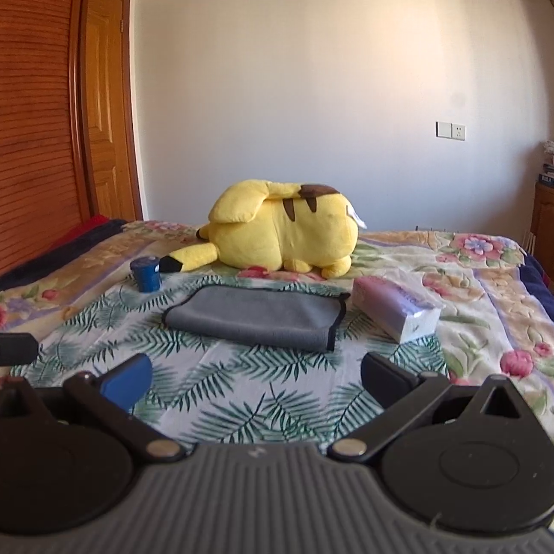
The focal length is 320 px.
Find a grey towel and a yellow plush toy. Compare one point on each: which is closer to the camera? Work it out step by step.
Grey towel: pixel (245, 316), depth ≈ 55.2 cm
Yellow plush toy: pixel (269, 224), depth ≈ 77.4 cm
Comparison: 55.2 < 77.4
Closer: grey towel
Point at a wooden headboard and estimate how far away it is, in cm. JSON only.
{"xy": [0, 168], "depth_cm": 63.7}
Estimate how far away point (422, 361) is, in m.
0.426
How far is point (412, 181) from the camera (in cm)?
152.2
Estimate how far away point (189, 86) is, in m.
1.654
